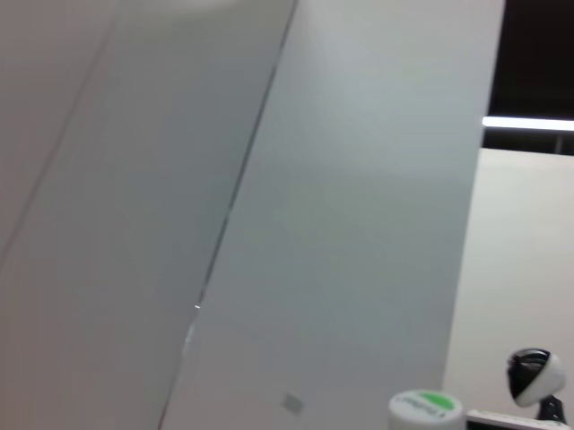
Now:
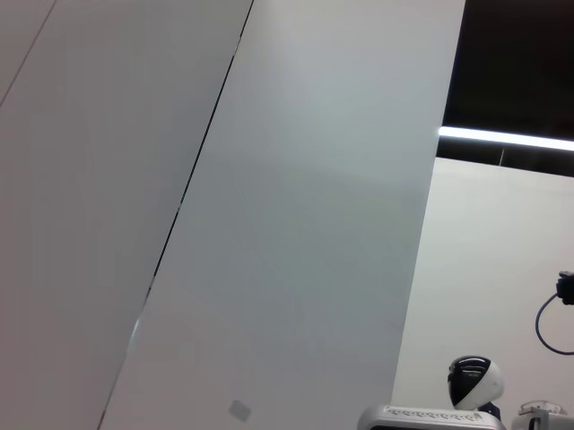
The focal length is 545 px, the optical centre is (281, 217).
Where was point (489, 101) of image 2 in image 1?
[539, 88]
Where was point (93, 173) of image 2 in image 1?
[149, 186]
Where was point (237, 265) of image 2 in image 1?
[286, 267]
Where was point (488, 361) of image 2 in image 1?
[548, 353]
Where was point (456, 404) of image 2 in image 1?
[515, 398]
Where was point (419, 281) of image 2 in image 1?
[473, 276]
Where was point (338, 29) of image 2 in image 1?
[374, 32]
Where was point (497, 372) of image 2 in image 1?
[558, 364]
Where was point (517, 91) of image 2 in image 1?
[567, 76]
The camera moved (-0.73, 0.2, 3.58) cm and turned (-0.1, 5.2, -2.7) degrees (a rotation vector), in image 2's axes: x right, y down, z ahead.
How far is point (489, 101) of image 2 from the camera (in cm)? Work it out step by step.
Same point in image 1: (539, 88)
Lens distortion: small
Without the rotation = (539, 88) rotated by (0.1, -5.2, 2.7) degrees = (486, 103)
Parallax in x = 486 - 489 = -3 px, too small to triangulate
Estimated depth ≈ 372.4 cm
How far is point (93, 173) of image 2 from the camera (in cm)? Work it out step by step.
Same point in image 1: (149, 186)
Lens distortion: small
Without the rotation = (149, 186) rotated by (0.1, -5.2, 2.7) degrees = (97, 177)
Parallax in x = 97 - 93 = 4 px, too small to triangulate
Estimated depth ≈ 70.8 cm
